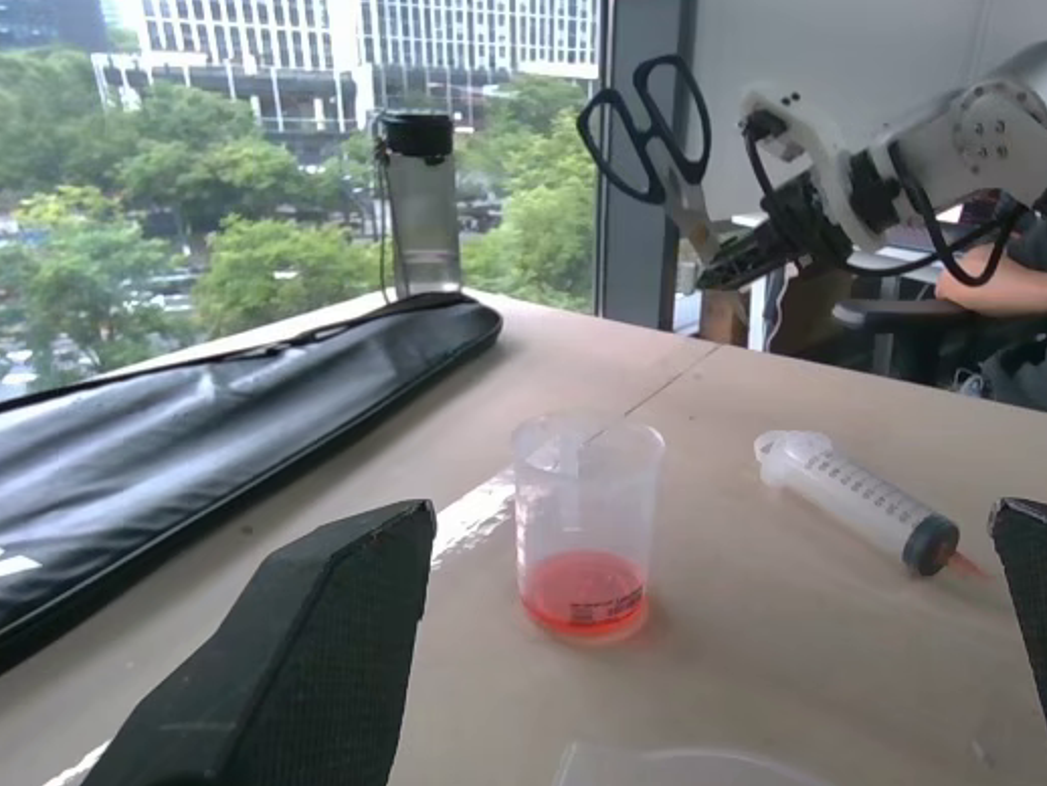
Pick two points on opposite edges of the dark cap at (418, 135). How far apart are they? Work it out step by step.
Physical size ≈ 6.3 cm
Endpoints: (385, 135), (451, 135)
Size in pixels = 451 - 385 = 66 px
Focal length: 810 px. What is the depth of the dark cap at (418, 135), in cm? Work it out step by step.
Depth = focal length · physical size / size in pixels = 810 · 6.3 / 66 = 77.3 cm
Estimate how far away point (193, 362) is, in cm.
59.6
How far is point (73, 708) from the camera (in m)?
0.311
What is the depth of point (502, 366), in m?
0.678
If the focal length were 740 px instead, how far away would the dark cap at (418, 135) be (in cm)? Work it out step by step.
Depth = focal length · physical size / size in pixels = 740 · 6.3 / 66 = 70.6 cm
